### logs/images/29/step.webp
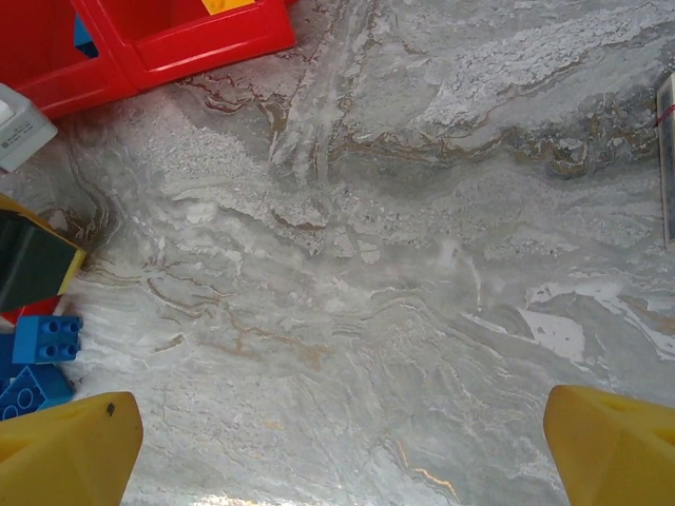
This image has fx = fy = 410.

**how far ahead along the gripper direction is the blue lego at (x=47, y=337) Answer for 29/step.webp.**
around 6.2 inches

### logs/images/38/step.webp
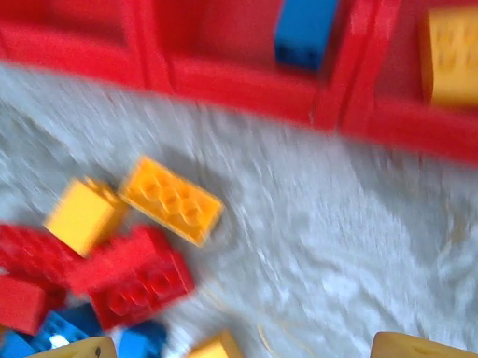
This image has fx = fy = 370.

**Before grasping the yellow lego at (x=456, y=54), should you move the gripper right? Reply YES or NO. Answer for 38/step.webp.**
YES

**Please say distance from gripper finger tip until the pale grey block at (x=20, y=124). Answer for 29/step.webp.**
around 10.1 inches

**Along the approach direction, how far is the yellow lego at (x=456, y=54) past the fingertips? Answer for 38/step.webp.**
around 6.7 inches

